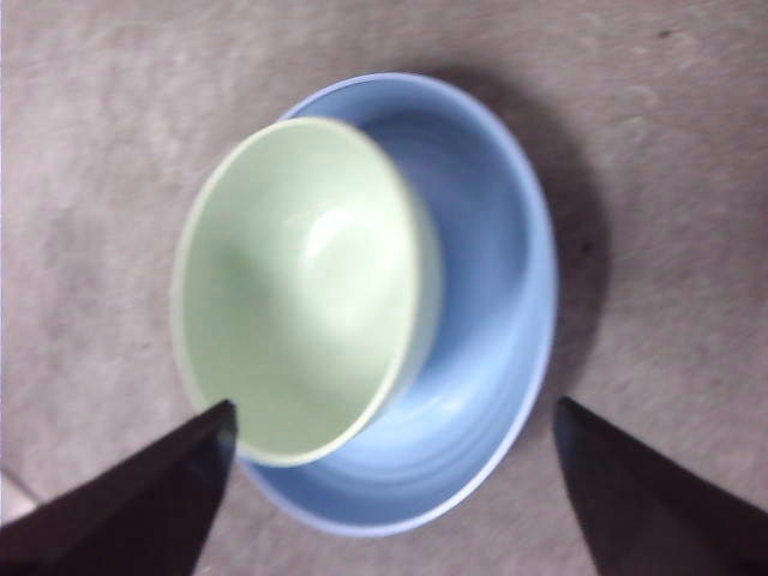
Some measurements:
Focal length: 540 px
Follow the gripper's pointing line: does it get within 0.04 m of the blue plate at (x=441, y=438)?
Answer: no
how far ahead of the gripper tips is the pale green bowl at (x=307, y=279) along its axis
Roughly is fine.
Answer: Roughly 0.16 m.
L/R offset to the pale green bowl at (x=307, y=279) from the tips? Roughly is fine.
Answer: About 0.04 m left.
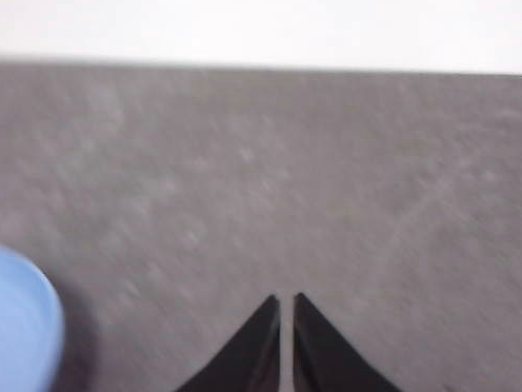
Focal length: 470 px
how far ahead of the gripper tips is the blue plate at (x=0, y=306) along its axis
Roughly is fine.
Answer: Roughly 0.14 m.
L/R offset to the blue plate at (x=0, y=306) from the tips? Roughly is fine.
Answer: About 0.17 m left.
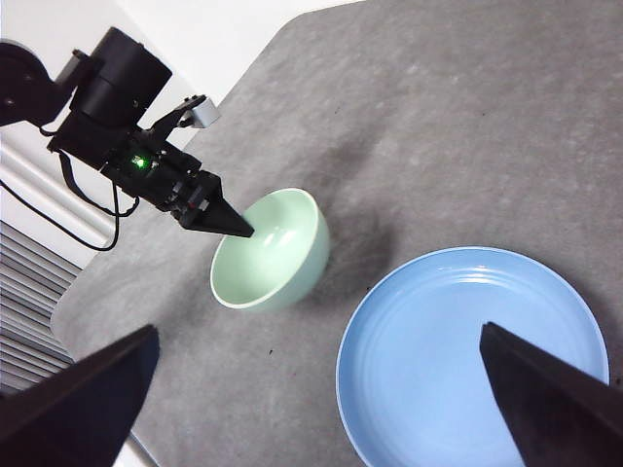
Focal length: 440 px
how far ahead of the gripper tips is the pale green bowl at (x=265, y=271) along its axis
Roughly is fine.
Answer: Roughly 0.34 m.
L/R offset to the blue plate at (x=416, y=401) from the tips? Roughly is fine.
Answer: About 0.08 m right.
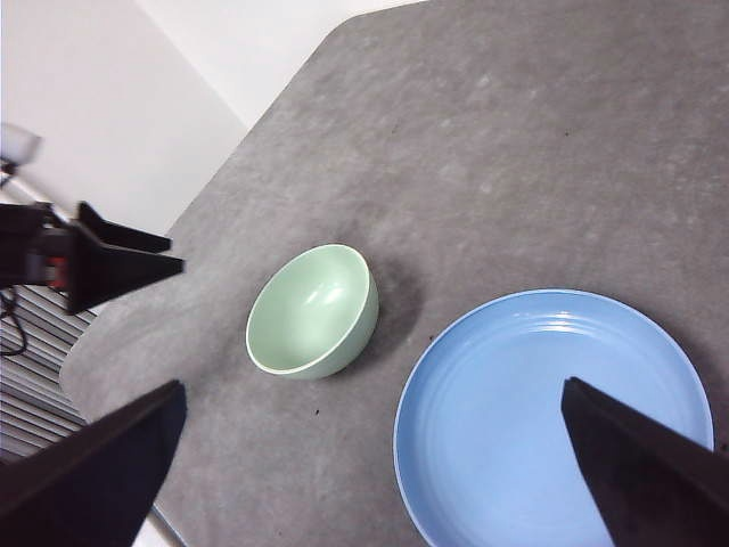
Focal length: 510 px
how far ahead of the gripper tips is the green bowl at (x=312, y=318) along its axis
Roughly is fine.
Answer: Roughly 0.37 m.
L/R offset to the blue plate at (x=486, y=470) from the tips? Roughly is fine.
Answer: About 0.08 m right.
